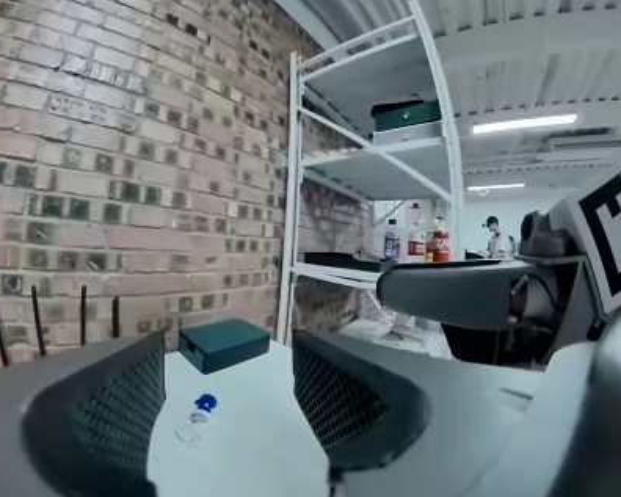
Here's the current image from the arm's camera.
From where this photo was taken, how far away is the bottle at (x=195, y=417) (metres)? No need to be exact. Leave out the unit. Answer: 0.37
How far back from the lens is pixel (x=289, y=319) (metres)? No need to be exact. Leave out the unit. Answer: 0.96
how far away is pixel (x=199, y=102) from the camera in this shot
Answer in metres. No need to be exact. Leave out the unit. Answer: 0.60
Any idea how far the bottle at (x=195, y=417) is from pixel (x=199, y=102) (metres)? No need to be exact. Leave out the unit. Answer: 0.83
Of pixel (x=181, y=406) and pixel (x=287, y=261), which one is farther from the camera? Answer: pixel (x=287, y=261)
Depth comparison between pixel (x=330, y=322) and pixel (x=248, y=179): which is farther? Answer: pixel (x=330, y=322)
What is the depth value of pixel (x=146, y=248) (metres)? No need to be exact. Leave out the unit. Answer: 0.51
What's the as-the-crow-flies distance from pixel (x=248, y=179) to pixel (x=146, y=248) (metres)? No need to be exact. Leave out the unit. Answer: 0.43
